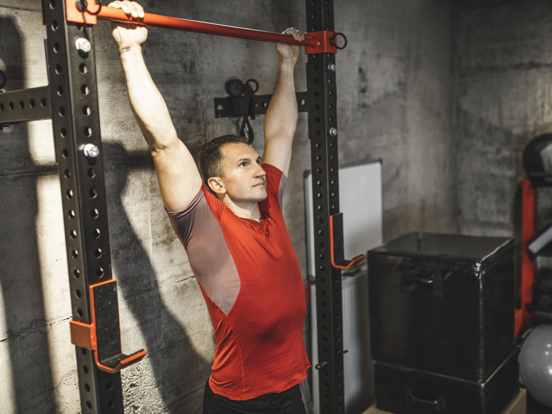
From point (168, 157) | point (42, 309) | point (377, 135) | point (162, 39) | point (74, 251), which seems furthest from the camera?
point (377, 135)

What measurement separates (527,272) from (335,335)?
257 centimetres

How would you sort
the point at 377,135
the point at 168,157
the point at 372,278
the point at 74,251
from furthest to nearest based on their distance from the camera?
1. the point at 377,135
2. the point at 372,278
3. the point at 168,157
4. the point at 74,251

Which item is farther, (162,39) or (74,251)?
(162,39)

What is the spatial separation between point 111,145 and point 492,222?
3637 millimetres

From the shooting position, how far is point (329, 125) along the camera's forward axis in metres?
2.07

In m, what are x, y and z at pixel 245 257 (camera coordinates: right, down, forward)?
(-0.11, 0.18, 1.82)

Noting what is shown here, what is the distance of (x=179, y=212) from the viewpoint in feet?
5.32

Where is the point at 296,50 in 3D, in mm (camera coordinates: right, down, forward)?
(86, -665, 2209)

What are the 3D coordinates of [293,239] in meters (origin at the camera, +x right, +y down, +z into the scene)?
(0.10, 0.18, 2.94)

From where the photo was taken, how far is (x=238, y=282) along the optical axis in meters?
1.79

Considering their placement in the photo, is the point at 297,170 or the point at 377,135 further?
the point at 377,135

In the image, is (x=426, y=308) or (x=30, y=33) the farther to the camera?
(x=426, y=308)

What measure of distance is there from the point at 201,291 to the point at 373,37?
2294 millimetres

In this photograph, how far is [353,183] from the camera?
330 cm

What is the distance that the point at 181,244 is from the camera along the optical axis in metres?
2.26

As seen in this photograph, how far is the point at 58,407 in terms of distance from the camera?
1887 mm

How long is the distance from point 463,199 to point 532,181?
2.52 feet

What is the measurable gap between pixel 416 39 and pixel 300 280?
107 inches

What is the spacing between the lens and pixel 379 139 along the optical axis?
3.62 m

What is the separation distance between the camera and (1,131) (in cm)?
167

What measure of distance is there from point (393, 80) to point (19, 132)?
107 inches

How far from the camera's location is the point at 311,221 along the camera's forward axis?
2948 mm
